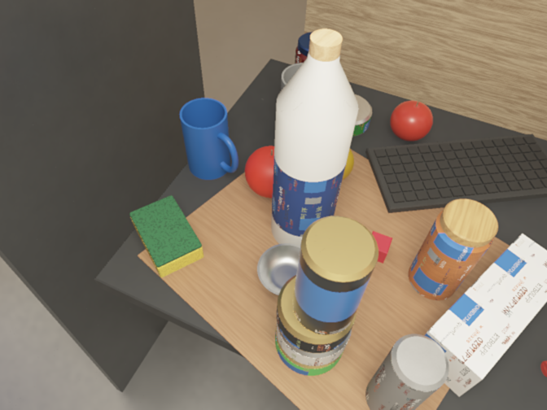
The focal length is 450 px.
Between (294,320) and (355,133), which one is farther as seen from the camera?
(355,133)

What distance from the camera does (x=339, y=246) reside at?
37.7 cm

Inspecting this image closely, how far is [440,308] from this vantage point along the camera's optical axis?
23.30 inches

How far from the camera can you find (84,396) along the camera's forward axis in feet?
4.208

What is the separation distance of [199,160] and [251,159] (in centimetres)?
8.7

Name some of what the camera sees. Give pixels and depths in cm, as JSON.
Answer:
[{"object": "keyboard", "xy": [465, 172], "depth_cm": 72.2}, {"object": "mug", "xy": [207, 141], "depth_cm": 65.3}, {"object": "can", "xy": [408, 374], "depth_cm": 40.6}, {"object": "box", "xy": [496, 311], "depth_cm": 51.7}]

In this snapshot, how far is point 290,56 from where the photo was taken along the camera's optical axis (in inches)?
91.65

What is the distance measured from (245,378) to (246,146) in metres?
0.833

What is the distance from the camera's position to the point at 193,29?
37.63 inches

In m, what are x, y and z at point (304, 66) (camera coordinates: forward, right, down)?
(0.440, 0.031, -0.137)

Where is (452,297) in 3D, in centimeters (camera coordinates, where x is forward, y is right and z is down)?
(60.2, 24.0, 12.4)

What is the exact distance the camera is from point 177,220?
624mm

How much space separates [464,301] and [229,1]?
2.554 metres

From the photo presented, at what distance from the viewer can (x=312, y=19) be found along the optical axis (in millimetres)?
1070

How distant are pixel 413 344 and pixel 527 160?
0.475 metres

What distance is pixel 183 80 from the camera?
0.993m

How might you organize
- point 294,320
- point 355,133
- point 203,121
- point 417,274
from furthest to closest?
point 355,133, point 203,121, point 417,274, point 294,320

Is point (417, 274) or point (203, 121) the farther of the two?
point (203, 121)
